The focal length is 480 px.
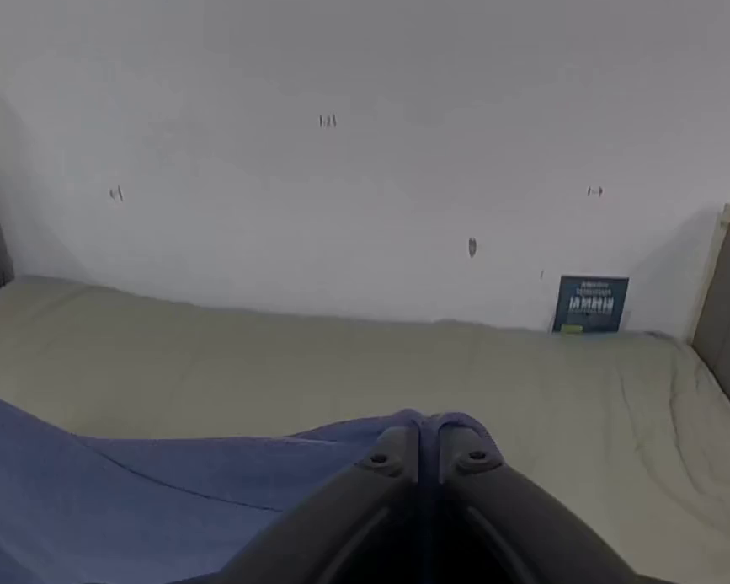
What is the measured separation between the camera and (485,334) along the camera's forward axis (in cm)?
111.9

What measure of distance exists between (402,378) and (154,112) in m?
0.88

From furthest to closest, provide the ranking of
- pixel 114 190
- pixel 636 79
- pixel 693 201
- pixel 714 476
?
pixel 114 190, pixel 693 201, pixel 636 79, pixel 714 476

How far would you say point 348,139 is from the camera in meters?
1.03

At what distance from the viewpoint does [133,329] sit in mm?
1132

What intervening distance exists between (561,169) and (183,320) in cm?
98.3

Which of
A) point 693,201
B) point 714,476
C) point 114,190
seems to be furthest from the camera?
point 114,190

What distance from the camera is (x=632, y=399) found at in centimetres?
83.9

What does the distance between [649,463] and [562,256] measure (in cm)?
53.3

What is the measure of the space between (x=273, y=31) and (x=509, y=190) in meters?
0.64

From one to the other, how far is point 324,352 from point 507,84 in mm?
702

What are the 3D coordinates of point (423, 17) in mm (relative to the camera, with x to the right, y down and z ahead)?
(108, -562, 867)

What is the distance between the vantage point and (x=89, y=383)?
944 millimetres

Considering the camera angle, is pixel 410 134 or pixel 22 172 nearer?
pixel 410 134

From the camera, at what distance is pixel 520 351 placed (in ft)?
3.40

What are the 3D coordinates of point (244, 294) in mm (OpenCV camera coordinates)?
(-331, 11, 1297)

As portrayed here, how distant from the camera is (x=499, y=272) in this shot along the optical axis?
1.11m

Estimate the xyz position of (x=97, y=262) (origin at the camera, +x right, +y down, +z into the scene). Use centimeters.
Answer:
(-84.9, -7.0, 137.5)

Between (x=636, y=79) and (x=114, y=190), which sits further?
(x=114, y=190)

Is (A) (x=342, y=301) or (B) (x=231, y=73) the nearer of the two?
(B) (x=231, y=73)

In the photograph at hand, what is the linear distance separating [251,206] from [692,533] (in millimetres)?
1140

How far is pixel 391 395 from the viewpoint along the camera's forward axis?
932 millimetres

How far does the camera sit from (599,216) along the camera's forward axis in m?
0.99
